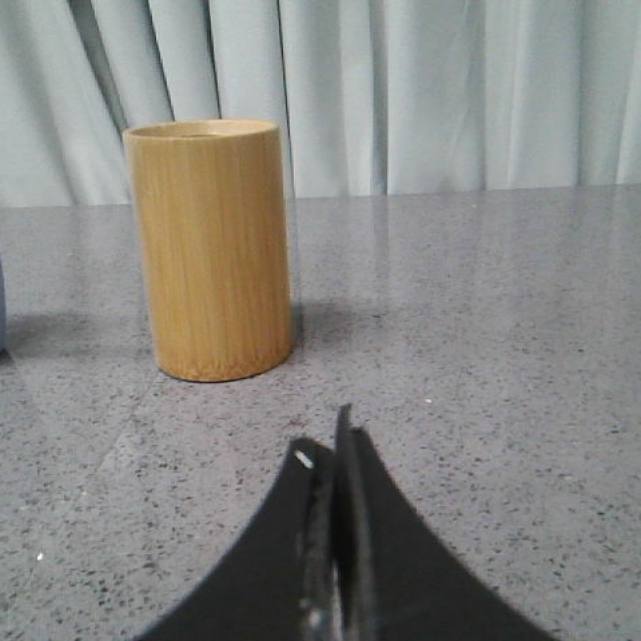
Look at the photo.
Give me the width of the tan bamboo holder, please.
[A] 7.6 centimetres [B] 3.3 centimetres [C] 2.2 centimetres [D] 5.0 centimetres

A

Please tell me the depth of the tan bamboo holder as seen from the camera.
[A] 82.8 centimetres [B] 132.8 centimetres [C] 32.1 centimetres [D] 51.6 centimetres

C

Can you estimate how long the tan bamboo holder is?
[A] 15.1 centimetres [B] 30.8 centimetres [C] 62.7 centimetres

A

